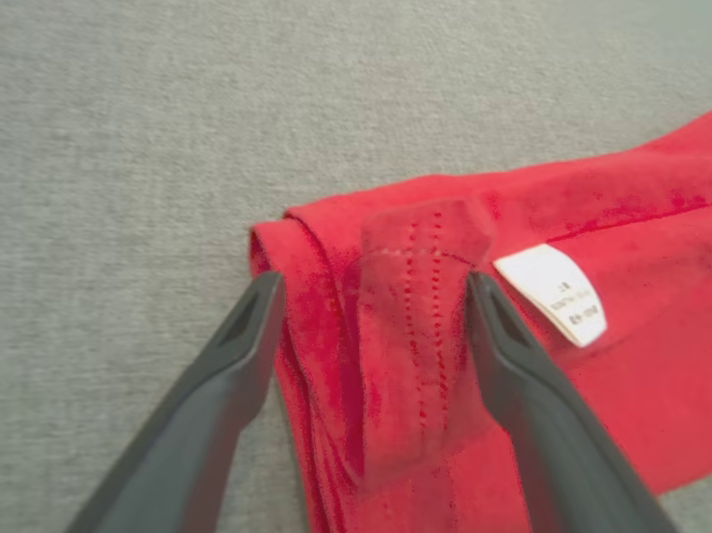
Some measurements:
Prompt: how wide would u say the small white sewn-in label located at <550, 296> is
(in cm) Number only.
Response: 3.1

